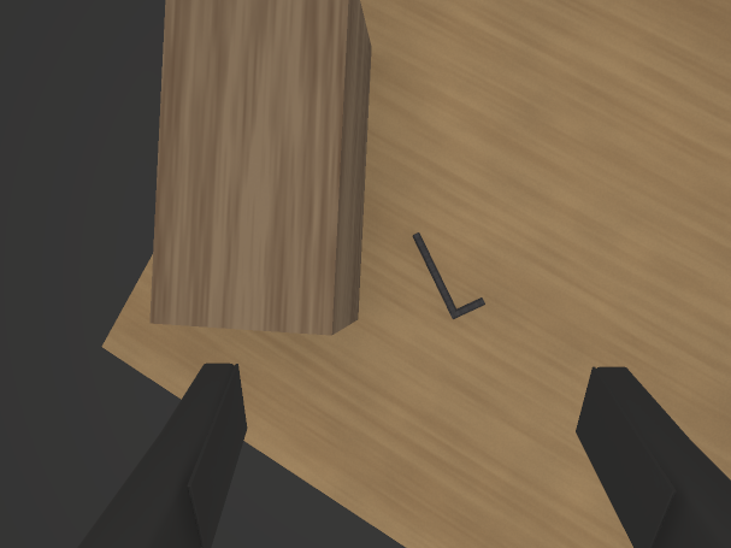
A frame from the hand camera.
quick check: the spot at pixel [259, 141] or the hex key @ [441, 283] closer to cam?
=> It looks like the spot at pixel [259, 141] is nearer.
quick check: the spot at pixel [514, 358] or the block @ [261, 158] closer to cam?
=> It looks like the block @ [261, 158] is nearer.
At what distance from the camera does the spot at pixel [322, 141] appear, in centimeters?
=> Its depth is about 15.0 centimeters.
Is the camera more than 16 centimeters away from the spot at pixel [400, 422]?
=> Yes.
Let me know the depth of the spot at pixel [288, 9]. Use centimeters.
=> 15.1 centimeters or so.
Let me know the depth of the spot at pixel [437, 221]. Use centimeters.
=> Depth: 20.1 centimeters.
